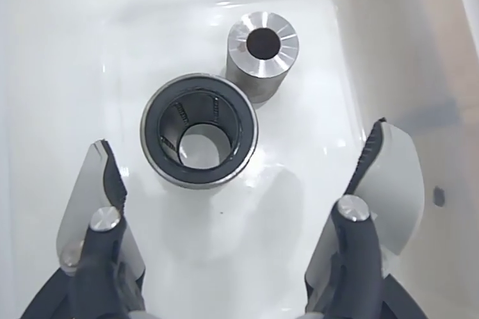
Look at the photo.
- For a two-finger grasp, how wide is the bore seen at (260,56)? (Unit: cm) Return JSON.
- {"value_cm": 1.8}
